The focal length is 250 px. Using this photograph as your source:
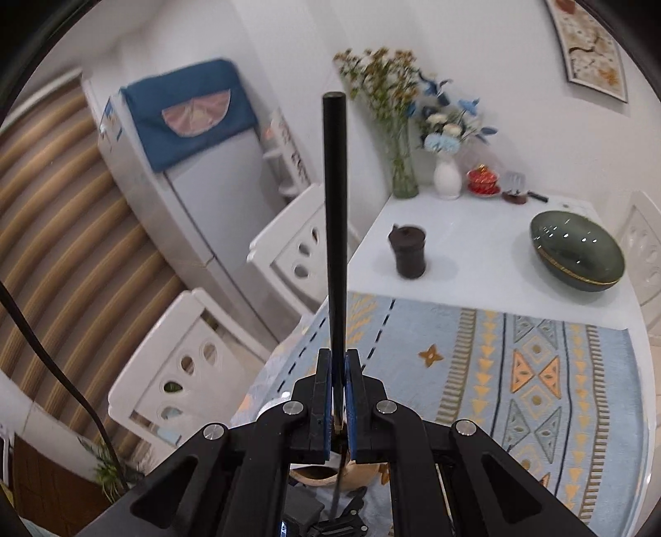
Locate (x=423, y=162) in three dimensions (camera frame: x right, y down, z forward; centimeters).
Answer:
(31.5, -45.2, 75.7)

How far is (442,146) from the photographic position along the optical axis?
2.012 ft

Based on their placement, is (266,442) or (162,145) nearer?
(266,442)

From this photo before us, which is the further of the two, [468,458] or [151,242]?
[151,242]

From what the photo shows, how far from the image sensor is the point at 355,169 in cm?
75.3

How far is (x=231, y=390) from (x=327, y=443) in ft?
1.892

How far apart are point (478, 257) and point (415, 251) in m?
0.179

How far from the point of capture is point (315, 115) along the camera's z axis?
0.654 m

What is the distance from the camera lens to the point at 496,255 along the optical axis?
0.510m

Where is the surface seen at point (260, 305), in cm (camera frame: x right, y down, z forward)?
(-34.2, 5.9, 118.9)

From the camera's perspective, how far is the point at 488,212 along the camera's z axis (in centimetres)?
63.8

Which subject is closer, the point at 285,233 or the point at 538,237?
the point at 538,237

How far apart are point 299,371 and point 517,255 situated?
1.823 ft

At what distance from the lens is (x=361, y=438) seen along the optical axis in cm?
7.0

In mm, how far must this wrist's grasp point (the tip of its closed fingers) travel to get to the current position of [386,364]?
312

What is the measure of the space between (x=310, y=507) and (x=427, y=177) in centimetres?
94.6

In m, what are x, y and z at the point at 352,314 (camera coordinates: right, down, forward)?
(0.043, 0.043, 0.525)

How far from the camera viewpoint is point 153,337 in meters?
0.430

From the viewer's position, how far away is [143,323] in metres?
1.214

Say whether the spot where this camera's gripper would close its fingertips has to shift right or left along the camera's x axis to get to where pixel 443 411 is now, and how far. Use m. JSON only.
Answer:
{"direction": "right", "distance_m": 0.163}

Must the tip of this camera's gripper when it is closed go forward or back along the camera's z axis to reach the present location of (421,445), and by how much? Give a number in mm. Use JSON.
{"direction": "back", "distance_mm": 69}

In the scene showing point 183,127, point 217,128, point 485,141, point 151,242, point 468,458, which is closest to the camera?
point 468,458

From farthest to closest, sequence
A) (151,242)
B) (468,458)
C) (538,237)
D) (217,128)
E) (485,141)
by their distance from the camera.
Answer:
1. (151,242)
2. (217,128)
3. (485,141)
4. (538,237)
5. (468,458)

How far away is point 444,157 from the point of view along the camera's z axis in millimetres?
650

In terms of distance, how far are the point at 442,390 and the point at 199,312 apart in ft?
1.666

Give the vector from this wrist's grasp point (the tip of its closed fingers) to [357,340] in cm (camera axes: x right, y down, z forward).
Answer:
(4.7, 5.2, 34.5)

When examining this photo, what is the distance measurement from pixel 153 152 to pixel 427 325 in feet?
3.135
